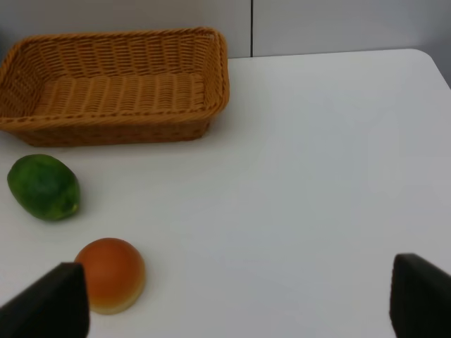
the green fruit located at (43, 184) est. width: 0.080 m
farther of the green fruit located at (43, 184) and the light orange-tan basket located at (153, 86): the light orange-tan basket
